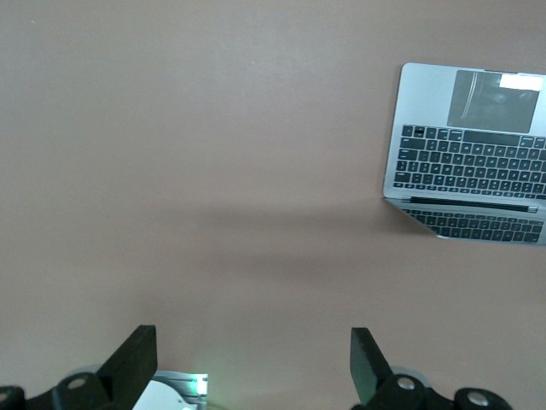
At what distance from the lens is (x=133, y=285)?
58.8cm

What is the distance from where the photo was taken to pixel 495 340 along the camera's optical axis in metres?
0.62

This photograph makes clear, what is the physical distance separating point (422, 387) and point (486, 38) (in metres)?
0.57

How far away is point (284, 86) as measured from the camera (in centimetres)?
50.9

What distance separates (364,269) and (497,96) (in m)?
0.35

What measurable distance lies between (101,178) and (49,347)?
0.35 m

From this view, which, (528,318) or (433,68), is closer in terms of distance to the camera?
(433,68)

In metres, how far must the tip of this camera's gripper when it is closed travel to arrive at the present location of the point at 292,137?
0.41

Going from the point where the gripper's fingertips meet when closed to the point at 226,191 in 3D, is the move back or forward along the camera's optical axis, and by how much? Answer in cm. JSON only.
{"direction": "forward", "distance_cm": 38.4}

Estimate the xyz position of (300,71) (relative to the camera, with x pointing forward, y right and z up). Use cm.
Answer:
(50.4, 3.8, 21.0)

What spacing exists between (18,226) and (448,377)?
0.84 metres

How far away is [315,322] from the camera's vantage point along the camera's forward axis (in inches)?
23.91

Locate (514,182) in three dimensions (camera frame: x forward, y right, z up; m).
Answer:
(0.543, 0.397, 0.044)

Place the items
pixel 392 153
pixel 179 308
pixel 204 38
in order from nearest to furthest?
pixel 204 38
pixel 392 153
pixel 179 308

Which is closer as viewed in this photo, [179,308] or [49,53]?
[49,53]

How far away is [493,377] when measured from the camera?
63.9cm

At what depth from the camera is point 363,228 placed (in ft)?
1.85

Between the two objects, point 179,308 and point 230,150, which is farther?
point 179,308

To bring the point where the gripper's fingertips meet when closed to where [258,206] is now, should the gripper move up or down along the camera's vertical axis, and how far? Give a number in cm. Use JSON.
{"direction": "up", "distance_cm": 6.6}

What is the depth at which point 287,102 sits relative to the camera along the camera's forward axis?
515mm

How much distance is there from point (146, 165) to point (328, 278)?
0.36m

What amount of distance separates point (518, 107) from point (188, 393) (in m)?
0.77

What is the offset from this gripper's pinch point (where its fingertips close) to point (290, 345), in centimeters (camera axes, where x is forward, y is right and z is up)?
(45.5, 3.8, -19.4)

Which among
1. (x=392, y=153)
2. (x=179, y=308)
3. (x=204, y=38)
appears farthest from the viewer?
(x=179, y=308)

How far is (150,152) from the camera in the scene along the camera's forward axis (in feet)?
1.75

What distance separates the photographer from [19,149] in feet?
1.74

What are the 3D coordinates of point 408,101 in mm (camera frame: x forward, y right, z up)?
(510, 206, 167)
